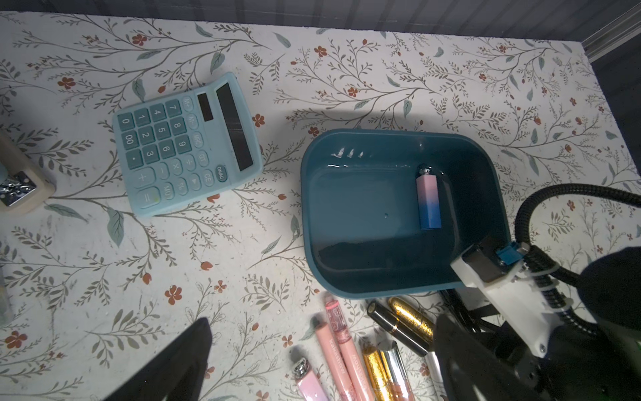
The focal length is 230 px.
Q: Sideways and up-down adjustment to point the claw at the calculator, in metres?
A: 0.145 meters left; 0.026 meters up
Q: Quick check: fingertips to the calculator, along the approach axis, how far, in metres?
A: 0.183 meters
